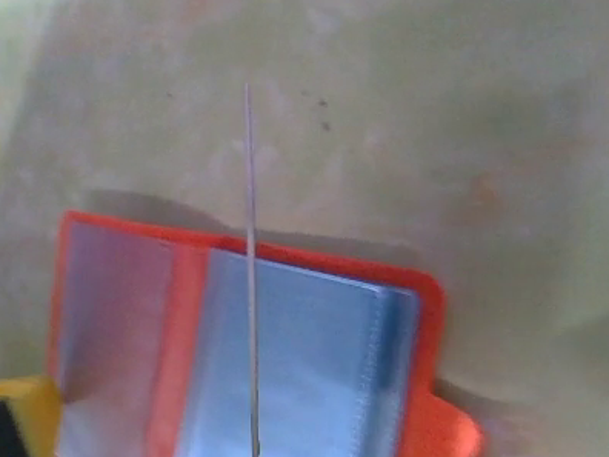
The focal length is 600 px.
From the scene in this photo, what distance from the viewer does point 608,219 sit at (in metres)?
0.141

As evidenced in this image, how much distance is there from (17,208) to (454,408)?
204 millimetres

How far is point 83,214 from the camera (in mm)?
234

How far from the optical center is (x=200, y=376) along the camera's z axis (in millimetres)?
195

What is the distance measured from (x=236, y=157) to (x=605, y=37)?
106 mm

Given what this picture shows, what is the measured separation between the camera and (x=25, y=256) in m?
0.253

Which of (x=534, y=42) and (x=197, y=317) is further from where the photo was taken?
(x=197, y=317)

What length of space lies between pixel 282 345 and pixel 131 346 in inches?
2.74

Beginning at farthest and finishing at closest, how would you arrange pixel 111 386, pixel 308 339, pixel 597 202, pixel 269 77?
1. pixel 111 386
2. pixel 269 77
3. pixel 308 339
4. pixel 597 202

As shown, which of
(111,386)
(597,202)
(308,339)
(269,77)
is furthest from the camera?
(111,386)

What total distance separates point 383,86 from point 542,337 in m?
0.078

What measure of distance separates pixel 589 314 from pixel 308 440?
81 mm

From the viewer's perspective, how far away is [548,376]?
14.4cm

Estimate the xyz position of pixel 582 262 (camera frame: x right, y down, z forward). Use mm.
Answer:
(63, 8, 143)

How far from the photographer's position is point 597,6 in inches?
5.79

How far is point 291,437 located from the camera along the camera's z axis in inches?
6.81

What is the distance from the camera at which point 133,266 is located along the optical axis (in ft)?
0.711

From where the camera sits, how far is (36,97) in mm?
257

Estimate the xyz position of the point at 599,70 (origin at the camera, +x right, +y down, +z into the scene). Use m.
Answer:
(0.067, -0.036, 0.145)

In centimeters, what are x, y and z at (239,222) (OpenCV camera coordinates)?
(-2.2, -0.2, 19.4)

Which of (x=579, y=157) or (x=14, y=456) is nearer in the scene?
(x=579, y=157)

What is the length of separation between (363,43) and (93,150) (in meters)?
0.118

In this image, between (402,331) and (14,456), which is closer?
(402,331)
